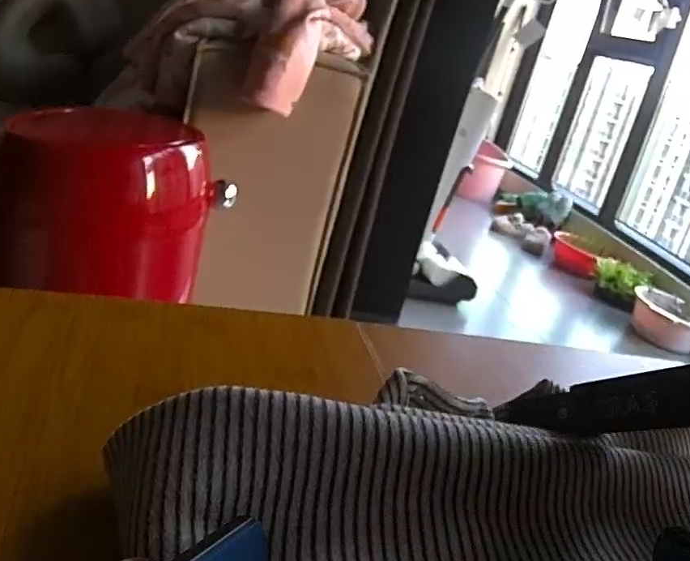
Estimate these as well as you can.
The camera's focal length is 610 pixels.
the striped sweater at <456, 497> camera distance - 16.0 cm.
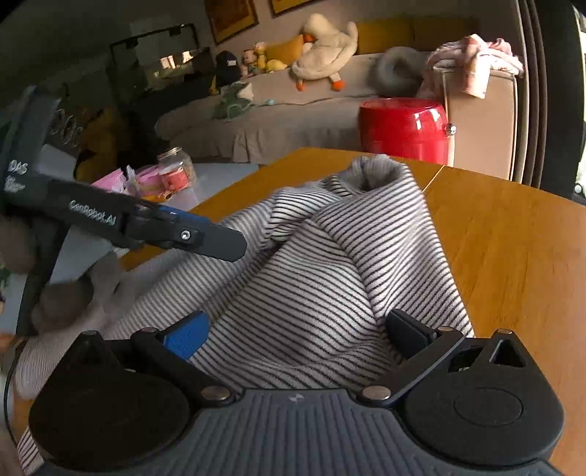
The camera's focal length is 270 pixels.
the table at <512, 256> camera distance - 17.1 cm.
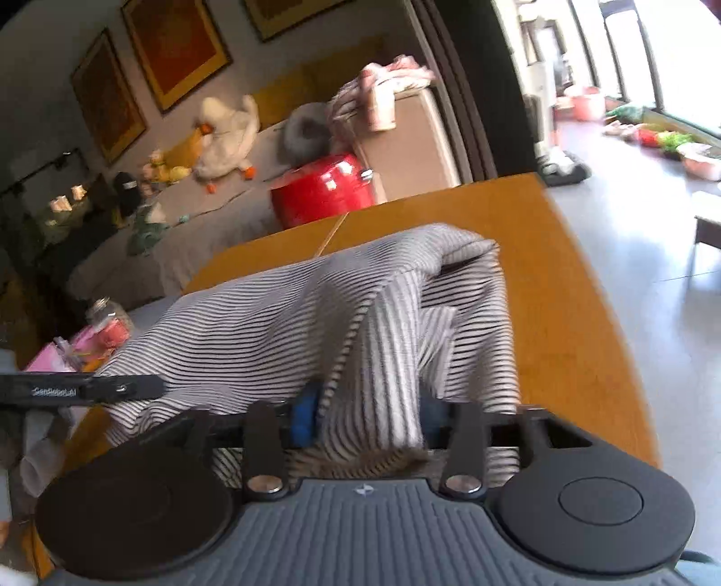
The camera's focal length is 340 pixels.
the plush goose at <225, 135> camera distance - 158.9 cm.
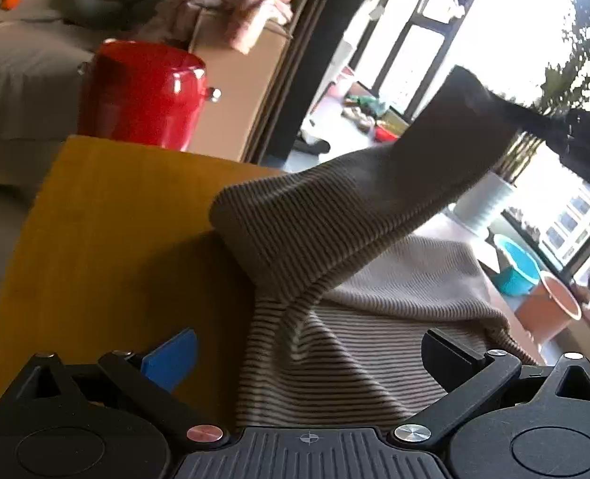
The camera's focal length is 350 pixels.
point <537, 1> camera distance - 165.4 cm.
